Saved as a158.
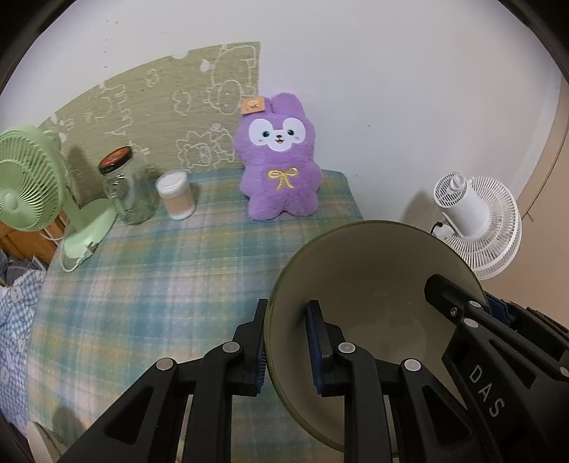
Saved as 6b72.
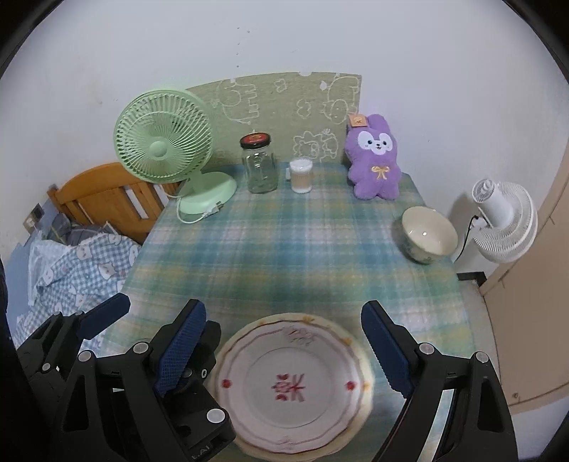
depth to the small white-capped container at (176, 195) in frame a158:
12.7 inches
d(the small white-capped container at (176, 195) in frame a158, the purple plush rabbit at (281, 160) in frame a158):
7.0 inches
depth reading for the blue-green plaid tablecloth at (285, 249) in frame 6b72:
16.7 inches
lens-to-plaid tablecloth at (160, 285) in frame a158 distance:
11.0 inches
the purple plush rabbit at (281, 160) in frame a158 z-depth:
12.2 inches
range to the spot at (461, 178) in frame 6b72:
21.8 inches
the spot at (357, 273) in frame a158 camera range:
5.2 inches
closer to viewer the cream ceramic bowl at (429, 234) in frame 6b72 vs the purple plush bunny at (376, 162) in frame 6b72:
The cream ceramic bowl
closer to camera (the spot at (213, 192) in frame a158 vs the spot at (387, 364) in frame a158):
The spot at (387, 364) in frame a158
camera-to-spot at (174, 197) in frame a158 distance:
12.7 inches
